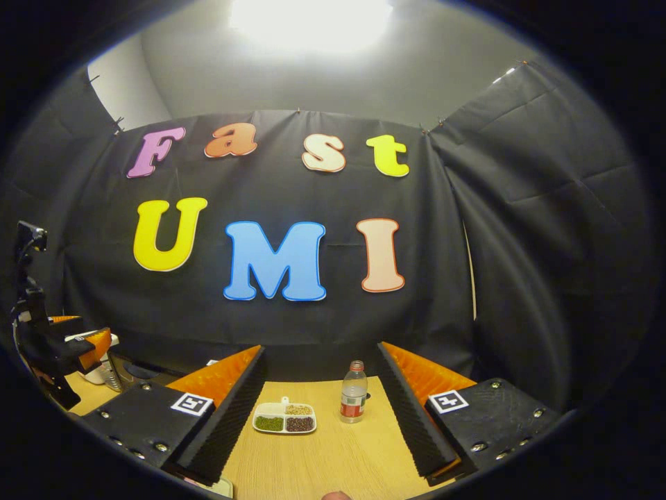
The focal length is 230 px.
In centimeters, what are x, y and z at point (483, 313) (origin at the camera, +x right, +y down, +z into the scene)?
(58.3, 26.7, 67.3)

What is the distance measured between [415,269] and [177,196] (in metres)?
0.981

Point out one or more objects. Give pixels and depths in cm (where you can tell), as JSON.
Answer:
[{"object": "food tray", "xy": [284, 419], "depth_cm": 38.4}, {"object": "table", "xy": [329, 465]}, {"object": "bottle", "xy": [352, 401], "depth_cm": 38.7}]

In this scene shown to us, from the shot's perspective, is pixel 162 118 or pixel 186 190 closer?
pixel 186 190

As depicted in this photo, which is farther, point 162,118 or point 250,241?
point 162,118

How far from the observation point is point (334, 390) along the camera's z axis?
566 millimetres

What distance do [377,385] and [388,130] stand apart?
1342 millimetres

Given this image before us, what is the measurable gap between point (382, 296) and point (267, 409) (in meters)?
0.555

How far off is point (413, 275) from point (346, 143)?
2.436ft

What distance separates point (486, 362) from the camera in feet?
1.954

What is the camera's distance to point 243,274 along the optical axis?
658 millimetres

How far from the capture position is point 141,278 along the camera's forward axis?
57.8 centimetres

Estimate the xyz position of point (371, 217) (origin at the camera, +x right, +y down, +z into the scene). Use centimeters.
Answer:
(14.9, -14.0, 83.7)

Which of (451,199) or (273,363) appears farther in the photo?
(451,199)

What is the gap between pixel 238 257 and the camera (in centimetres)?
67.1

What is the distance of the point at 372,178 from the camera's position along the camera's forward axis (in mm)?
903

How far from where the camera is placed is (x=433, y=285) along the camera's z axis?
2.581 feet

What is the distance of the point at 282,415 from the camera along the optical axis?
0.402 meters
